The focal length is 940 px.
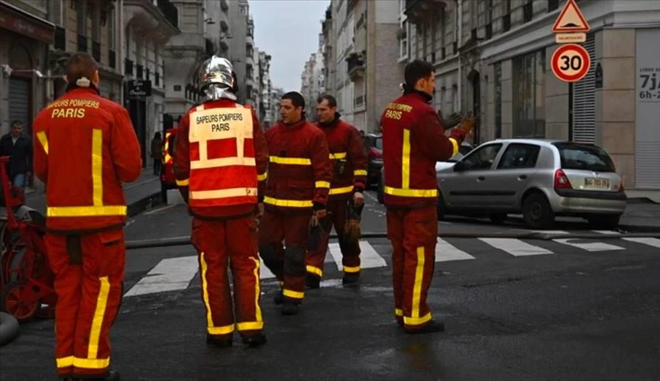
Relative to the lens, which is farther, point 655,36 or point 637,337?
point 655,36

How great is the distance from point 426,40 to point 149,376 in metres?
41.1

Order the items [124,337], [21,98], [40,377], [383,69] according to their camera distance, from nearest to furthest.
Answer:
1. [40,377]
2. [124,337]
3. [21,98]
4. [383,69]

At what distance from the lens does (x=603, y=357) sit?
19.6 feet

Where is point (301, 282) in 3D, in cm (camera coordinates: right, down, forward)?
(-23, 74, 760)

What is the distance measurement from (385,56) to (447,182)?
164ft

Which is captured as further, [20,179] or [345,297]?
[20,179]

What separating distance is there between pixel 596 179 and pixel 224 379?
10441 millimetres

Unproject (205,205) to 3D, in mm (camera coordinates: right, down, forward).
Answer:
(-817, 101, 6211)

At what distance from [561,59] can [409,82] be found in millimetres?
9645

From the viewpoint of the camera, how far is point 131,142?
17.7 ft

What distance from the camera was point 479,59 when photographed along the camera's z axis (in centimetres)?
3306

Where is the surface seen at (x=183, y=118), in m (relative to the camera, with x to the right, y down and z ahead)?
(-0.99, -0.49, 6.38)

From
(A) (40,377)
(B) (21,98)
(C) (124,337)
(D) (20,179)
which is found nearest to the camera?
(A) (40,377)

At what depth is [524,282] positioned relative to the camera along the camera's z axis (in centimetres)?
894

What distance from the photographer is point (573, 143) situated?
15.1 meters

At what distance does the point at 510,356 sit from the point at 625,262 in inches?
188

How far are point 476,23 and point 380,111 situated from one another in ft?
103

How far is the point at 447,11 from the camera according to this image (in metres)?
39.6

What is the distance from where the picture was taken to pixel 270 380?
18.0 ft

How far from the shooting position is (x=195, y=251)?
11.8 meters

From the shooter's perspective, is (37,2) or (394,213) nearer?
(394,213)

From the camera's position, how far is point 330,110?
28.6 feet
